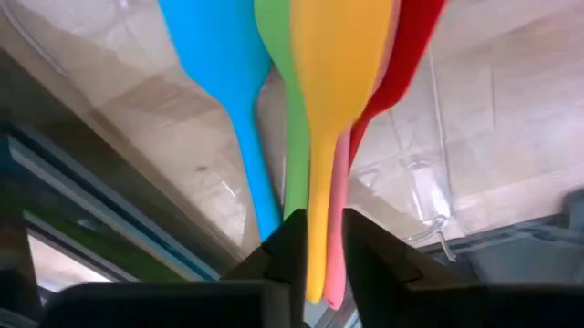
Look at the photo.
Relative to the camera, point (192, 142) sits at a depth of 0.150 m.
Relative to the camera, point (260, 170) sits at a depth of 0.149 m.
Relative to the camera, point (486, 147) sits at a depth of 0.146 m.
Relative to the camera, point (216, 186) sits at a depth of 0.170 m.
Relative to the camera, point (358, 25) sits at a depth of 0.080 m.
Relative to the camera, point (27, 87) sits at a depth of 0.128 m.
